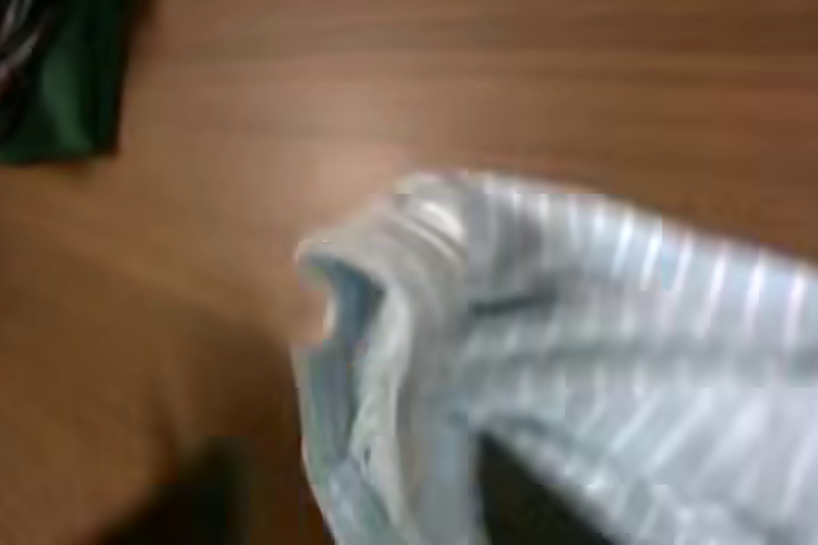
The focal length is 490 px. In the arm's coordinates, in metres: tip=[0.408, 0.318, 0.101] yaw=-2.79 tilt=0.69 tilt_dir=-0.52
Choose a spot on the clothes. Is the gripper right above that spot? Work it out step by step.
Clothes: at (583, 333)
Spot straight below the gripper: (496, 381)
Error right in the image ≈ 0.032 m
Error up in the image ≈ 0.019 m
Image right, in the arm's axes = (cos(yaw), sin(yaw)) = (cos(-2.79), sin(-2.79)) = (-0.939, -0.344)
Image up, in the arm's axes = (-sin(yaw), cos(yaw)) = (0.344, -0.939)
Move = error right * image right + error up * image up = 0.032 * (-0.939, -0.344) + 0.019 * (0.344, -0.939) = (-0.024, -0.029) m
Target = tip + move = (0.408, 0.318) + (-0.024, -0.029) = (0.384, 0.289) m
Distance to move = sqrt((-0.024)^2 + (-0.029)^2) = 0.038 m
Lined up (within 0.02 m)? 0.038 >= 0.02, so no
